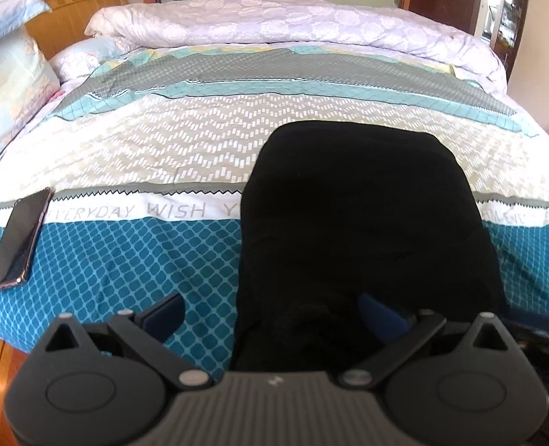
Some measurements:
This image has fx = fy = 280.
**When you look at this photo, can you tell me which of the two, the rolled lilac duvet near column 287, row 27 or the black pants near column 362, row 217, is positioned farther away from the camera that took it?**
The more distant is the rolled lilac duvet.

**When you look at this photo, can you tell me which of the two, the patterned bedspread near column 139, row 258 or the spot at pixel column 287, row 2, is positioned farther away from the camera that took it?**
The more distant is the spot at pixel column 287, row 2.

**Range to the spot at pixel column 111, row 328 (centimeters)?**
It's roughly 7.7 cm from the lens.

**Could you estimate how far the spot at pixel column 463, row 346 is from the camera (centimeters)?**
Approximately 6.5 cm.

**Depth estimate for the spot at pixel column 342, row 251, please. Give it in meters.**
Its depth is about 0.165 m.

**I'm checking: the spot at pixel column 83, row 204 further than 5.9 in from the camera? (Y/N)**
Y

